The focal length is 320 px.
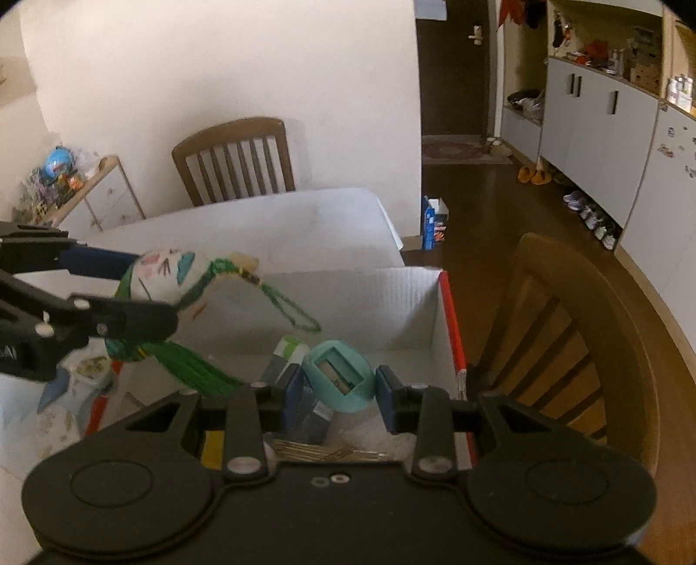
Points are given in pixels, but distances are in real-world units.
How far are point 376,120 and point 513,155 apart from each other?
1809 millimetres

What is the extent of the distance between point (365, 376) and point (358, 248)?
332 mm

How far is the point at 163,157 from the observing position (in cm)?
110.8

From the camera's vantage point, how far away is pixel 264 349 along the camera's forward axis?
1.092 ft

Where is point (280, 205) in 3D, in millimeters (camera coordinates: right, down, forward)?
(-111, -163, 561)

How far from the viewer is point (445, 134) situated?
2.557 meters

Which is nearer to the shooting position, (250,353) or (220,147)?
(250,353)

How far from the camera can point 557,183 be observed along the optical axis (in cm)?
191.8

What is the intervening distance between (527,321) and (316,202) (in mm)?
994

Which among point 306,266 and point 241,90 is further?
point 241,90

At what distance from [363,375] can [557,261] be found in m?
0.385

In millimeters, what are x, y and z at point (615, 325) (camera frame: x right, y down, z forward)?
(315, 34, 273)

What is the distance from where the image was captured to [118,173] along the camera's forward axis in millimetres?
1072

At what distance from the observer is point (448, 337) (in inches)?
8.41

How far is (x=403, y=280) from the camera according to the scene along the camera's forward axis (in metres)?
0.258

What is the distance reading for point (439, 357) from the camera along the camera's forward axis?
263 millimetres

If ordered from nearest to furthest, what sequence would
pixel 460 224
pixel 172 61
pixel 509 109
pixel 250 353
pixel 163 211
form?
pixel 250 353 < pixel 172 61 < pixel 163 211 < pixel 460 224 < pixel 509 109

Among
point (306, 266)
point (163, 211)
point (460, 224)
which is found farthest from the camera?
point (460, 224)

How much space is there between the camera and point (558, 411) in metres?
0.866

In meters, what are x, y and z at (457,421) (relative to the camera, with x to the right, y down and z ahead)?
(0.034, 0.038, 0.087)

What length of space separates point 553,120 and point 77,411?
8.468ft

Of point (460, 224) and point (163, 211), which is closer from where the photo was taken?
point (163, 211)

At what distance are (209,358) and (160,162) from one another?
1.179 m
